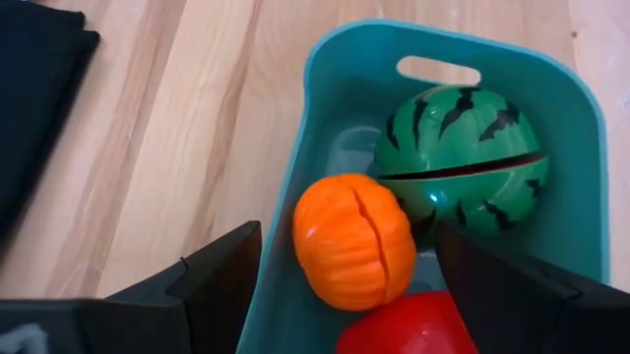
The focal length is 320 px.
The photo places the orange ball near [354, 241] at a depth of 104 millimetres.
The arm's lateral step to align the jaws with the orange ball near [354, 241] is 2 millimetres right.
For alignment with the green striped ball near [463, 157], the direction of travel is right.
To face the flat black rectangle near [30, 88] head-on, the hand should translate 161 millimetres left and 41 millimetres up.
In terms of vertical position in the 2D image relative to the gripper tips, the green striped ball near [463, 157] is further up.
